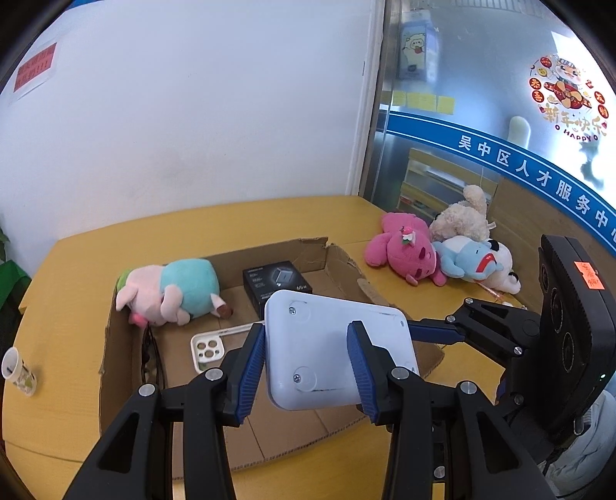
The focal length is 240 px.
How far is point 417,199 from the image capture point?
0.902m

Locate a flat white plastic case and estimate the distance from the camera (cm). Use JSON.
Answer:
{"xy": [327, 346], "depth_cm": 11.9}

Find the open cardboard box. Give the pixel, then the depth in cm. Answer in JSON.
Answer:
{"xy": [127, 369], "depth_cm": 25.9}

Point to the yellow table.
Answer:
[58,404]

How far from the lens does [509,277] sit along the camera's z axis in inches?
20.29

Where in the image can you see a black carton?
(275, 284)

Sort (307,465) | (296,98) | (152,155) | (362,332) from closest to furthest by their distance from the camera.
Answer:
(362,332)
(307,465)
(152,155)
(296,98)

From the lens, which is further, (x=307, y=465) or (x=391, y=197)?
(x=391, y=197)

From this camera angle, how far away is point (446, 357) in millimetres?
378

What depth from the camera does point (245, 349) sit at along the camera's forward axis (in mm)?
98

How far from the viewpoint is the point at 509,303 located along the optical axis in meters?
0.504

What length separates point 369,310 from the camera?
5.76 inches

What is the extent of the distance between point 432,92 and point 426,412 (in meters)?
1.049

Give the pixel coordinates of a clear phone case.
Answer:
(209, 346)

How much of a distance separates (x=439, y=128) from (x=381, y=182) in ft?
1.373

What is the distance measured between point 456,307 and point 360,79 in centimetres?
96.2

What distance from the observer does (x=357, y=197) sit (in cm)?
108.0

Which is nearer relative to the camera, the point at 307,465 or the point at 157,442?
the point at 157,442

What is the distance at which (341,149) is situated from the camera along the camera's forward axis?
94.7 centimetres

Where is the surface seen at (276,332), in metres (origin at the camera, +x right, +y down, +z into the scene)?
(-0.016, 0.032, 0.113)

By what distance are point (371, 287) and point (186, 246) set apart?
1.586ft

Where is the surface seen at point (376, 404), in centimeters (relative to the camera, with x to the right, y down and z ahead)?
(2.3, 4.7, 6.9)
